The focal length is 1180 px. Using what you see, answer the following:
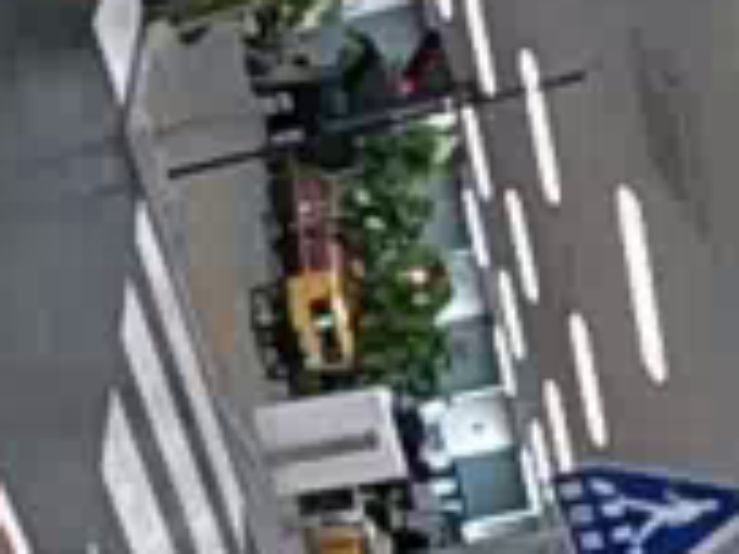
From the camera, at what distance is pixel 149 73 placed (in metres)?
7.653

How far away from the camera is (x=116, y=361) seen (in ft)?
17.173

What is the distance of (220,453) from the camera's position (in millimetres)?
7182

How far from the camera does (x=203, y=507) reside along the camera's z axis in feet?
20.797

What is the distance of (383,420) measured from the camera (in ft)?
26.222

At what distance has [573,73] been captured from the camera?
279.94 inches

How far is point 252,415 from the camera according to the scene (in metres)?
8.275

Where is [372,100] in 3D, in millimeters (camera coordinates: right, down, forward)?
(-2, -1019, 6844)

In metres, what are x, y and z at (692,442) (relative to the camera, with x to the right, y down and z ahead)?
(1.722, 0.885, 7.149)

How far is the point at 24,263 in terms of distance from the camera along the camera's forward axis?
4178 millimetres

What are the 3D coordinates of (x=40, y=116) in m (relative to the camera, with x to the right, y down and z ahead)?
(-1.401, -0.677, 4.859)

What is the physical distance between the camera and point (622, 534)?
333.4 centimetres
